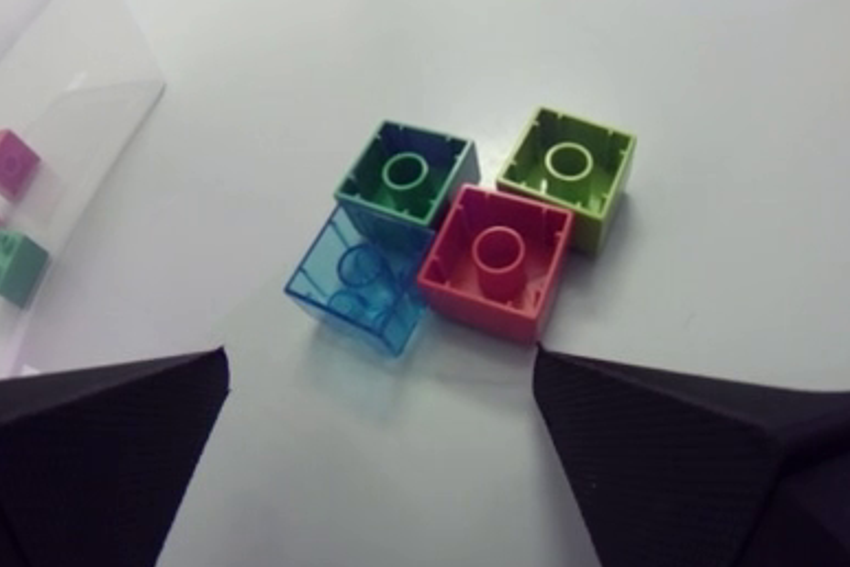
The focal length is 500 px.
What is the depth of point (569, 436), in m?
0.089
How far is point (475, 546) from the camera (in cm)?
10.6
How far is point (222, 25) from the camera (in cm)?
27.2
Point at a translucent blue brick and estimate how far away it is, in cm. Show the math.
Pixel: (352, 288)
Endpoints: (312, 242), (421, 299)
Size in pixels = √((421 - 312)² + (299 - 242)²) = 123 px
Actual size ≈ 3.4 cm
Distance = focal length × actual size / size in pixels = 500 × 3.4 / 123 = 13.8 cm
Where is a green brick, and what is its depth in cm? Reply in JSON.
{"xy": [12, 267], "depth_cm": 18.1}
